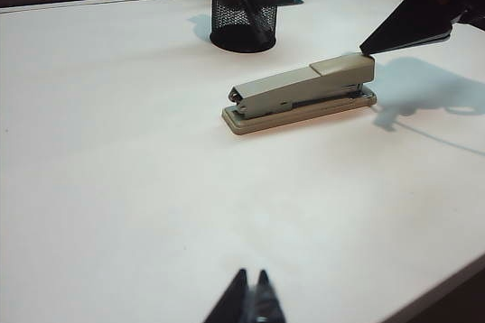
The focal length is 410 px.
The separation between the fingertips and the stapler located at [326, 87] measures 29.4cm.
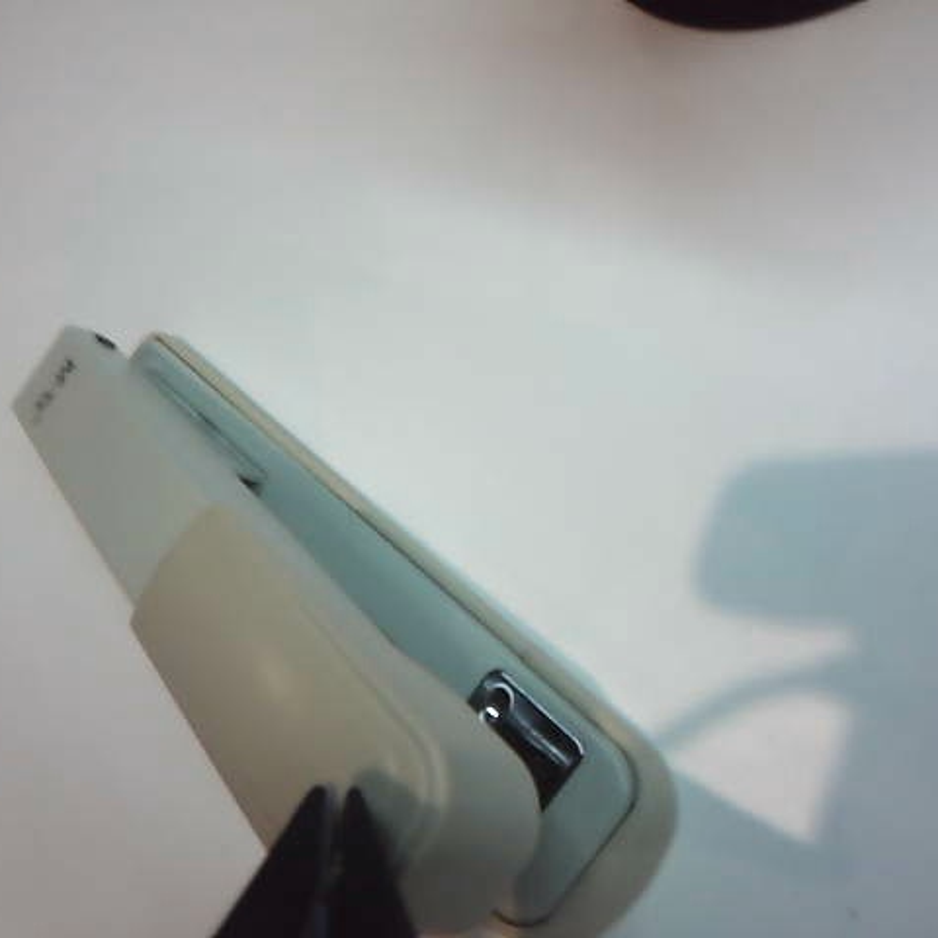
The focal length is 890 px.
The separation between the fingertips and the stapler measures 2.7cm.
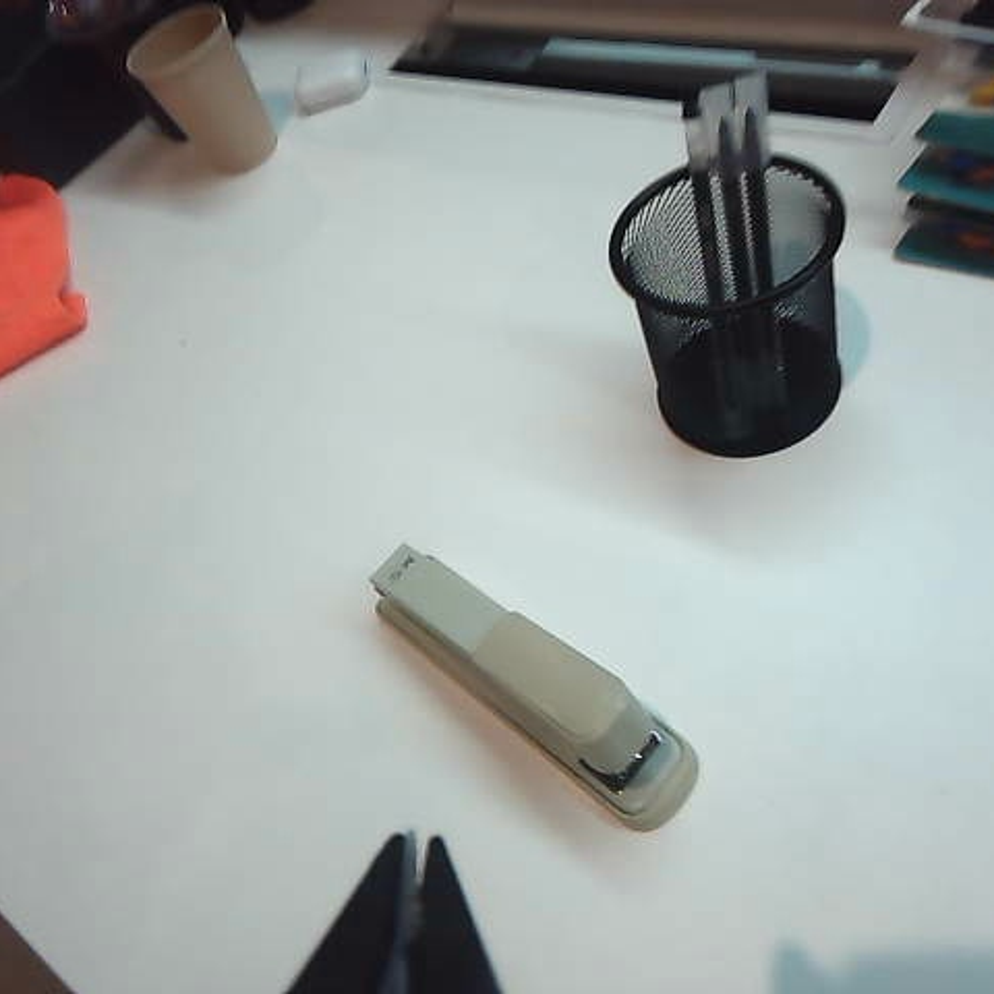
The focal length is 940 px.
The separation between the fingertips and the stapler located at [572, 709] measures 22.6cm.
